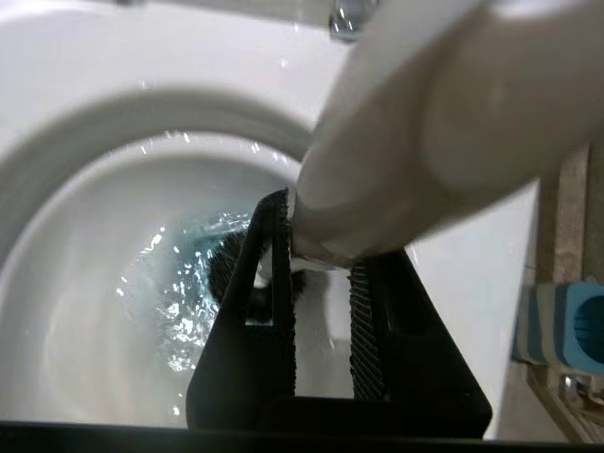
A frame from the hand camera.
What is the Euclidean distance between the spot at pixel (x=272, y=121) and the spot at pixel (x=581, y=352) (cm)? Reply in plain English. Somewhere around 45.8 cm.
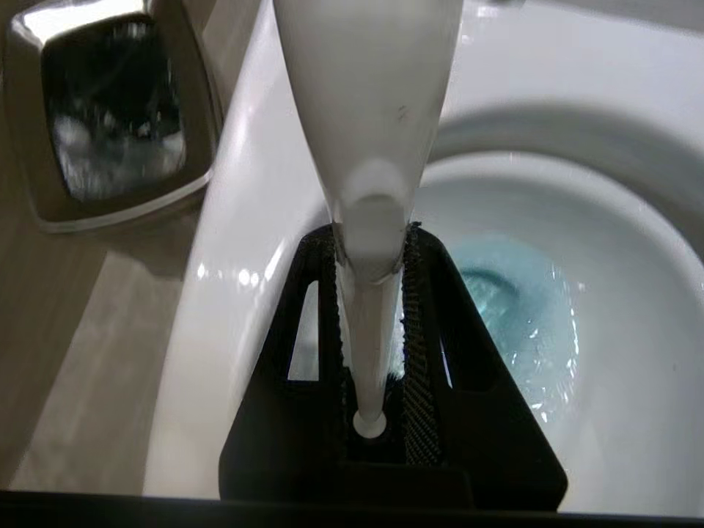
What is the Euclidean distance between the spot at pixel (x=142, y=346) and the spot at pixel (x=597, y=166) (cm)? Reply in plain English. Somewhere around 60.1 cm.
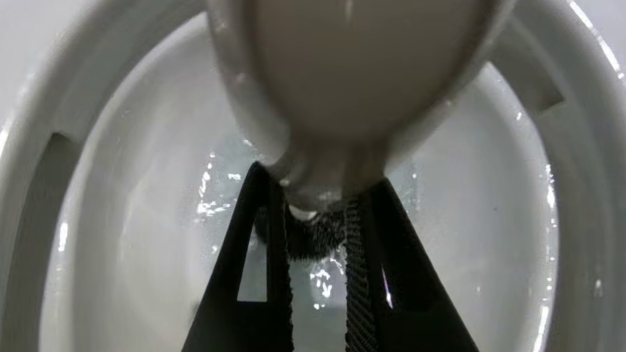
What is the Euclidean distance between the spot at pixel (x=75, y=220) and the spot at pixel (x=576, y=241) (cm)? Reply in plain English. Somewhere around 27.1 cm.
